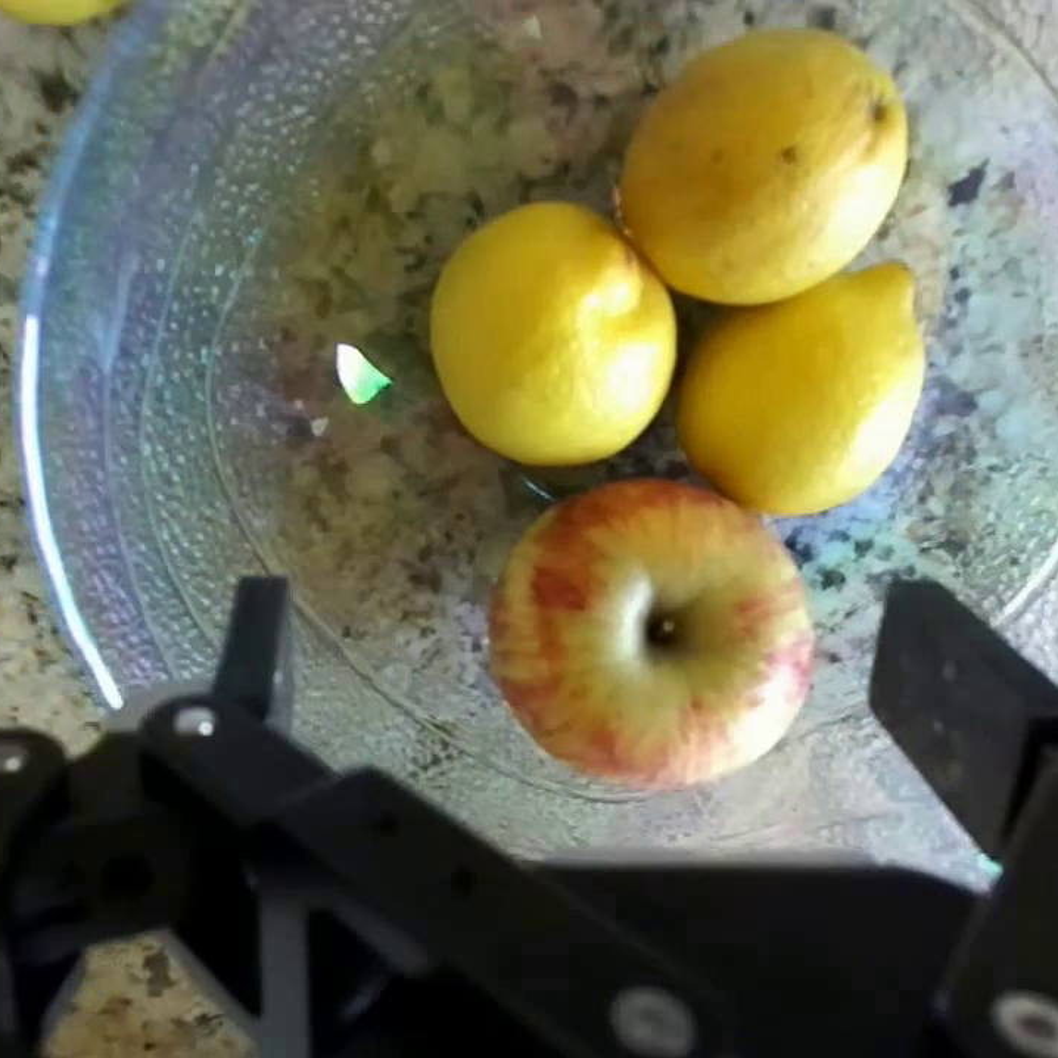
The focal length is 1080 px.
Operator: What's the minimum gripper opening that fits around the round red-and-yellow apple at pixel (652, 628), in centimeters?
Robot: I'd put it at 7.9 cm.
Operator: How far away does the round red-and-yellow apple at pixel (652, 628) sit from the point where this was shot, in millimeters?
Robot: Maybe 268 mm.
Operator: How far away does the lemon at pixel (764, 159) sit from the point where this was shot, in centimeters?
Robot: 22.9 cm, roughly.
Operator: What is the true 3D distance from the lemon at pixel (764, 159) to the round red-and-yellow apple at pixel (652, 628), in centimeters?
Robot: ~11.1 cm
